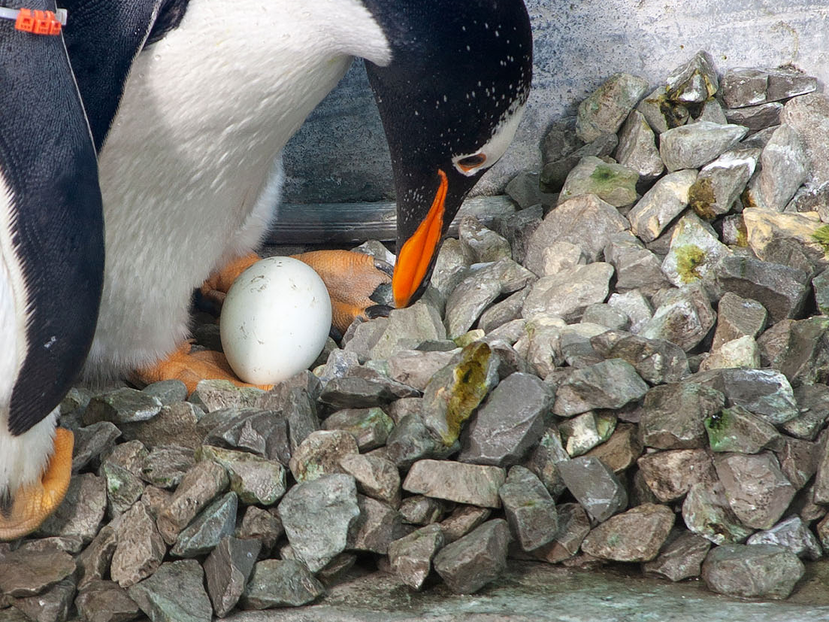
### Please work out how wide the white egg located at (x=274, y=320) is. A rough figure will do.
~0.06m

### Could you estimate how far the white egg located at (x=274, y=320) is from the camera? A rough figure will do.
~0.85m

